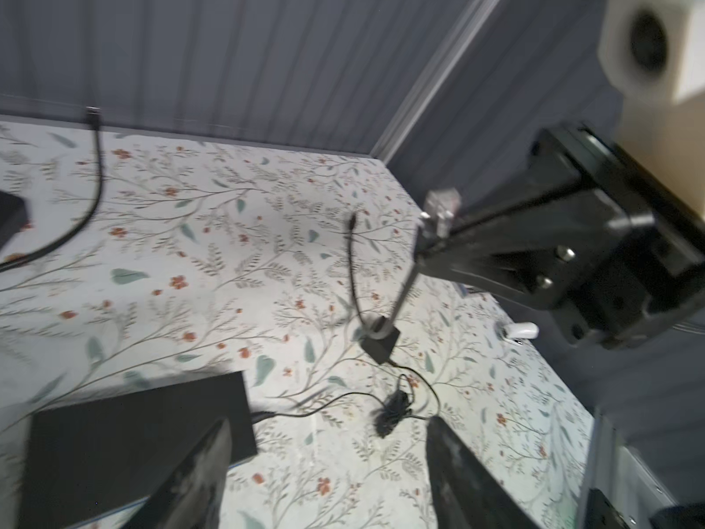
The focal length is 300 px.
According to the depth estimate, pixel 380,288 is 491 mm from the camera.
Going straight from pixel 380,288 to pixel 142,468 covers 366 mm.
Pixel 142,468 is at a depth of 189 mm.
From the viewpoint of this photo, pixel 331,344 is 369 mm away.
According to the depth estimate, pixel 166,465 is 198 mm from the camera.
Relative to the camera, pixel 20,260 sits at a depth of 230 mm.
